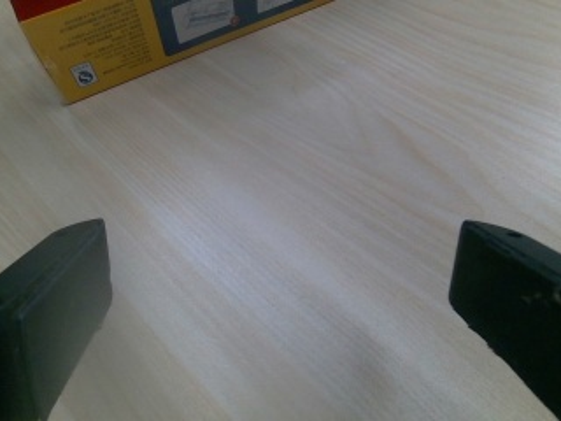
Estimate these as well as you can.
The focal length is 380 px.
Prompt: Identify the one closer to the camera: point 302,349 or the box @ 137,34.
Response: point 302,349

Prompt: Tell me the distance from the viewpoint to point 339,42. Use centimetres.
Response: approx. 23.0 centimetres

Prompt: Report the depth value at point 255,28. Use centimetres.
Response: approx. 23.4 centimetres

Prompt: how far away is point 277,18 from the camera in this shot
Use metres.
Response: approx. 0.237 metres

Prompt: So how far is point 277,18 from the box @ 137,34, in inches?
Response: approx. 3.5 inches

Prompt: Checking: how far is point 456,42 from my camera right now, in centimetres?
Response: approx. 23.0 centimetres

